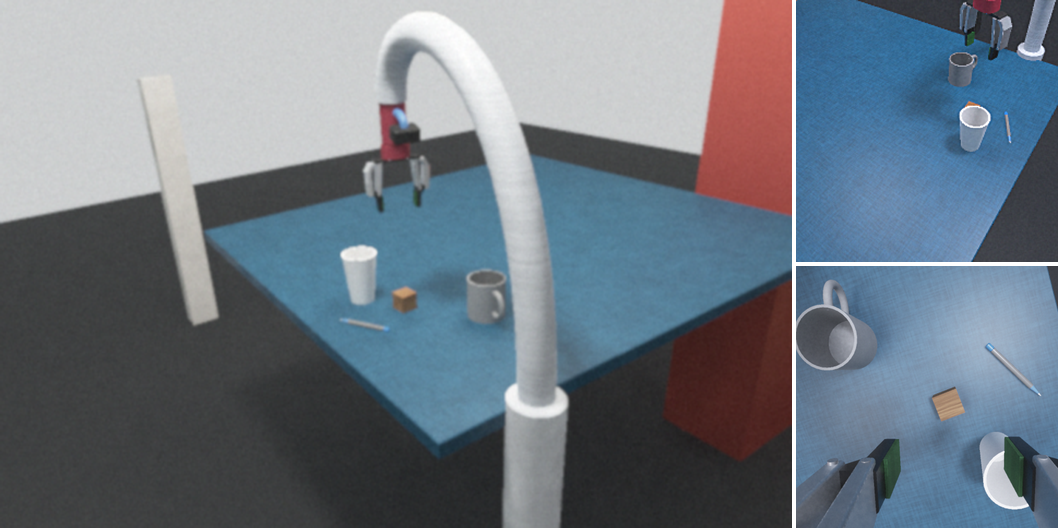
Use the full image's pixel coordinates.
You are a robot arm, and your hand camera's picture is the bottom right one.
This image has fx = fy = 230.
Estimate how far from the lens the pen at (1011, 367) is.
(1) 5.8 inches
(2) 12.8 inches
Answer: (2) 12.8 inches
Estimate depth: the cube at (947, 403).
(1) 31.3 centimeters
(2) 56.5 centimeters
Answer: (1) 31.3 centimeters
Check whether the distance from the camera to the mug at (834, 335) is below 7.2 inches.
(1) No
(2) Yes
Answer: (1) No
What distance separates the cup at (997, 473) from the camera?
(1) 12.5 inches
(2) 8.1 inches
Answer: (1) 12.5 inches
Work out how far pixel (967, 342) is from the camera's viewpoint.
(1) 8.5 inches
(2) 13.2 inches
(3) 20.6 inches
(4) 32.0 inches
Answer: (2) 13.2 inches
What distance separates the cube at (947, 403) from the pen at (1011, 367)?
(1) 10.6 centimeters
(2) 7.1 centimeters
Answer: (1) 10.6 centimeters
